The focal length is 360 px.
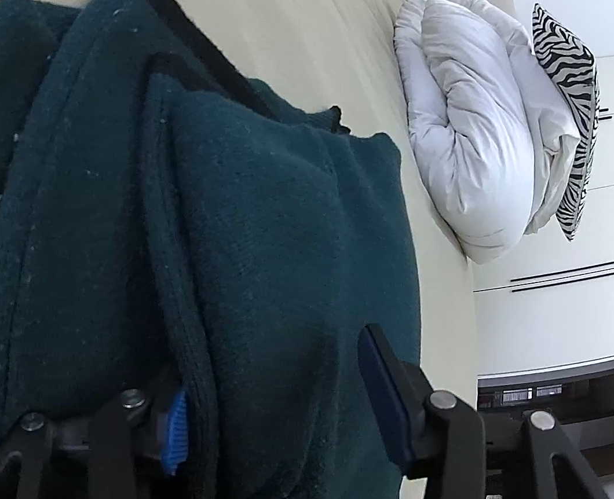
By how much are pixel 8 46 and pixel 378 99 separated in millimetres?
438

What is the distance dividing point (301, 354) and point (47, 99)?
11.1 cm

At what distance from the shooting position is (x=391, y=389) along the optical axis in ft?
0.284

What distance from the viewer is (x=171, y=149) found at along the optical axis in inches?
4.10

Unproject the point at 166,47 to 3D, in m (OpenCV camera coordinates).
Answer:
(-0.051, -0.075, 0.109)

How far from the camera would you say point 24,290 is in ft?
0.213

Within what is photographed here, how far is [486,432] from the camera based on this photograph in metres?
0.068

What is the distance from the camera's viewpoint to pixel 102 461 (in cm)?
5.1

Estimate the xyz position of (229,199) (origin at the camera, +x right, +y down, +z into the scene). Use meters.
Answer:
(-0.023, -0.015, 0.105)

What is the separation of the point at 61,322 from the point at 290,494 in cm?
8.7

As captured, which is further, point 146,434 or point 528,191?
point 528,191

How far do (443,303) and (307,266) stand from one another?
0.569 meters

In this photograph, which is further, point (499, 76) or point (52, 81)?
point (499, 76)

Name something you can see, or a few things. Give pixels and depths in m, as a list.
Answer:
- rolled white duvet (470,128): 0.556 m
- dark teal knitted garment (192,244): 0.101 m
- zebra-print pillow (574,110): 0.514 m

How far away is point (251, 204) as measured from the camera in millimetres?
111

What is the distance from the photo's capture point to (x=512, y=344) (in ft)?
5.576

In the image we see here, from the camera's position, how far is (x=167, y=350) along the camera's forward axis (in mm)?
105

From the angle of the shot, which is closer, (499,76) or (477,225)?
(499,76)
